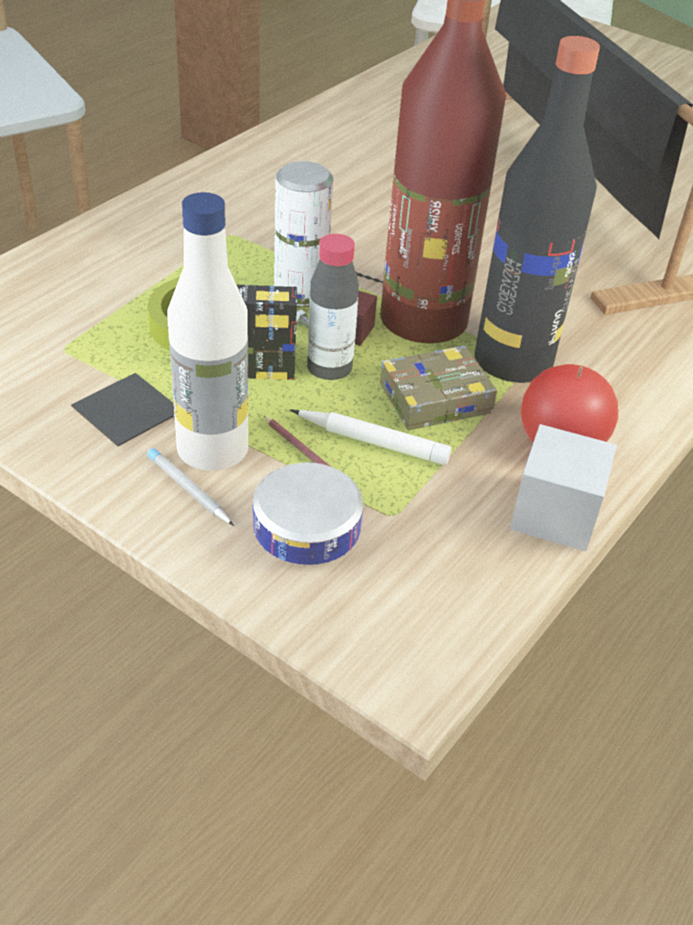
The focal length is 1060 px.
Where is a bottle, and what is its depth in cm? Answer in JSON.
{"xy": [540, 228], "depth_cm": 87.8}
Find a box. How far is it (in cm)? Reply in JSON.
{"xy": [437, 387], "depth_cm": 93.2}
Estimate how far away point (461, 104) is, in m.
0.863
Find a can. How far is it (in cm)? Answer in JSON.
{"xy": [300, 223], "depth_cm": 98.6}
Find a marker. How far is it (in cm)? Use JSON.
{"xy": [379, 435], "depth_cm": 90.3}
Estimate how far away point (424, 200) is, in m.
0.923
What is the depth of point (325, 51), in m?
3.315
